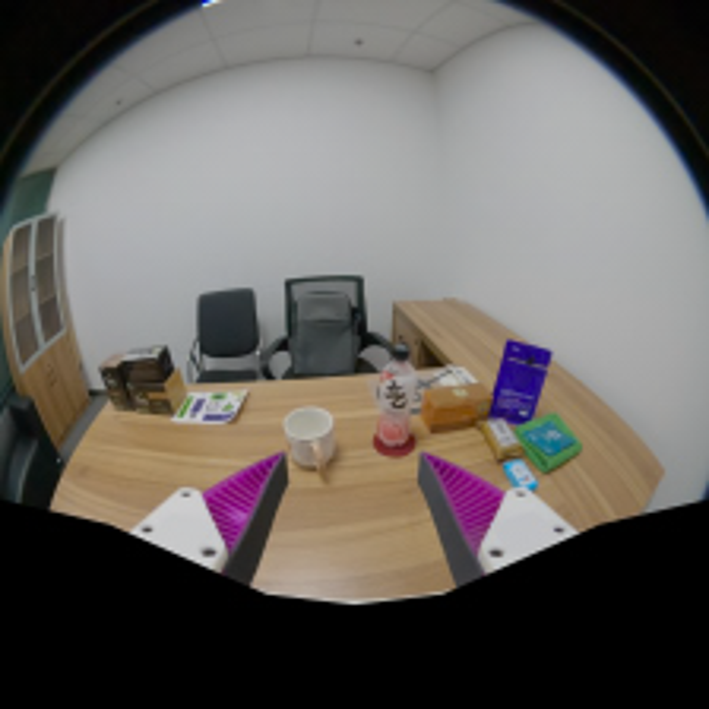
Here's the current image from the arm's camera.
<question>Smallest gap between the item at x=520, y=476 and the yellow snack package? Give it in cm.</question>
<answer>2.1</answer>
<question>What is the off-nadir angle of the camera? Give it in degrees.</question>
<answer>64</answer>
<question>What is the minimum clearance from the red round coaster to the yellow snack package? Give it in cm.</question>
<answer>16.0</answer>
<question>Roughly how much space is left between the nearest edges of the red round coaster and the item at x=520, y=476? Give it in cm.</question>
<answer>19.1</answer>
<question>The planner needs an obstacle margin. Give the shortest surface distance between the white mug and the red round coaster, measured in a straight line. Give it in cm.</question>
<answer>9.1</answer>
